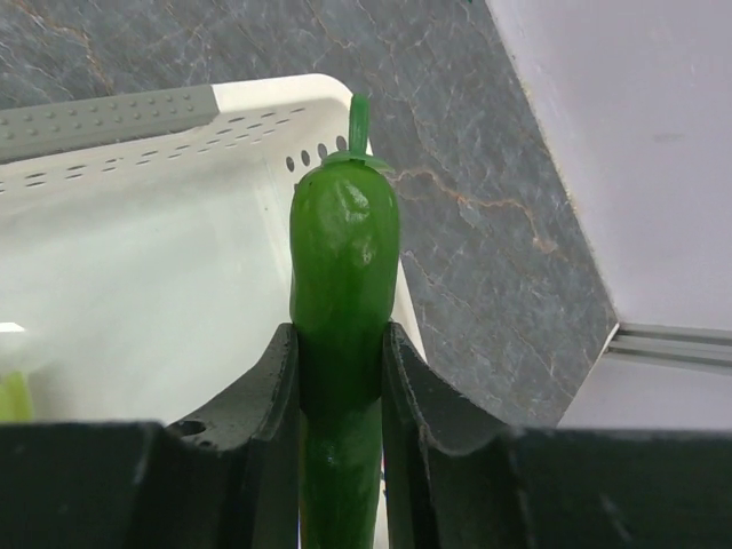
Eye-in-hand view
Input: From where this photo was taken, how far away is the green pepper near (342, 246)? Round it.
Output: approx. 0.12 meters
Input: Which sits further from the lens, the spot at (309, 487) or the spot at (275, 402)?
Output: the spot at (309, 487)
Input: the depth at the spot at (553, 325)? Round it.
Output: approx. 0.45 meters
Input: What distance separates the white basket near (85, 120) from the camera? Round it.
Output: approx. 0.16 meters
Input: what depth is the spot at (25, 356) at
Round it.
Output: approx. 0.21 meters
Input: Camera-to-spot at (136, 359) range? Round it.
Output: approx. 0.24 meters
Input: Which sits closer to the camera, the spot at (185, 44) or the spot at (100, 525), in this frame?
Output: the spot at (100, 525)
